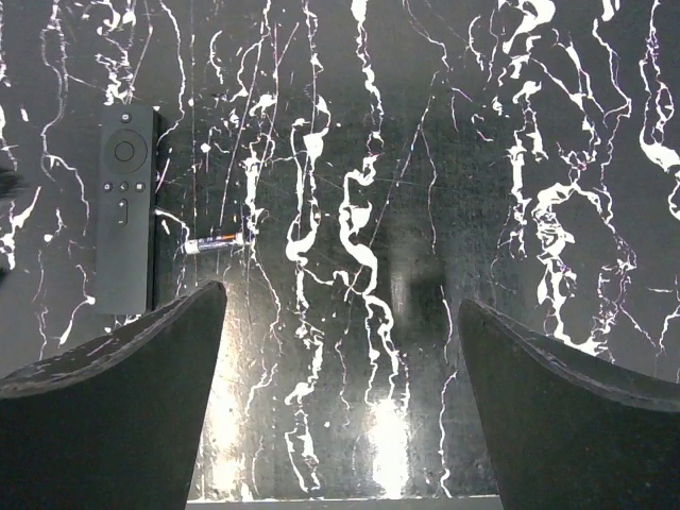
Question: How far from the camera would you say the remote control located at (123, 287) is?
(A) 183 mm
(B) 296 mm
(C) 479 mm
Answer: B

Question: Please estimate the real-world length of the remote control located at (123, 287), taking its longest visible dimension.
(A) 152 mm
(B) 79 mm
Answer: A

